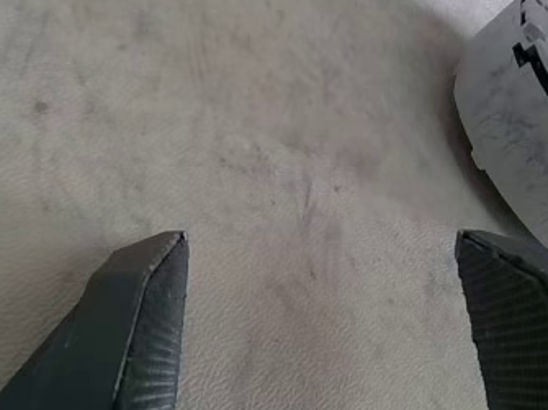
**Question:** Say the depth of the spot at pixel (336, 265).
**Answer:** Approx. 4 inches.

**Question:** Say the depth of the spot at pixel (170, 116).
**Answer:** Approx. 4 inches.

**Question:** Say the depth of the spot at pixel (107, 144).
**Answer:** Approx. 4 inches.

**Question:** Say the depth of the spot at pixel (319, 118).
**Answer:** Approx. 5 inches.

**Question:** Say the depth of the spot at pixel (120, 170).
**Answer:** Approx. 3 inches.

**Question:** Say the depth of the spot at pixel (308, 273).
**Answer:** Approx. 4 inches.

